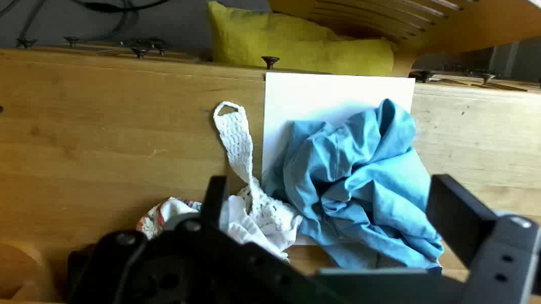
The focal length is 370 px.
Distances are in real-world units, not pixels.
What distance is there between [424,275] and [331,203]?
1.428ft

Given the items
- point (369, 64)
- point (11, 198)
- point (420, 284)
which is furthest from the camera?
point (369, 64)

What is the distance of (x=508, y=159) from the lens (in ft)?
1.931

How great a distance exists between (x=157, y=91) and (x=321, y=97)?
0.241m

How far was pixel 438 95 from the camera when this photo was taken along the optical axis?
55.8 centimetres

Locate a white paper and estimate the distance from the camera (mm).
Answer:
(284, 96), 547 mm

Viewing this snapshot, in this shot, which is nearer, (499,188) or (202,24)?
(499,188)

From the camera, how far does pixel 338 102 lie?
0.553 meters

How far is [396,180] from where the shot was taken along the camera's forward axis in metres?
0.516

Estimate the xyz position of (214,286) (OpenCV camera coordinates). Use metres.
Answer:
(-0.015, 0.035, 0.098)

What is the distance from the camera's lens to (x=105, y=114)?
1.782 feet

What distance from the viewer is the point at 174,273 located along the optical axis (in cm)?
11.4

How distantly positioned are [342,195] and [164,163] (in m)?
0.271

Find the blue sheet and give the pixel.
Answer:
[365, 176]

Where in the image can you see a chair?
(415, 4)

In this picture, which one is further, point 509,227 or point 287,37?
point 287,37

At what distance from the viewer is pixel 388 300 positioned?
0.088 meters

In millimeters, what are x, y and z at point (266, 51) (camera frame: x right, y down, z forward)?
(-8, -208, 766)

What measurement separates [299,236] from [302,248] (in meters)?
0.027

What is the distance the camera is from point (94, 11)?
1.191 m
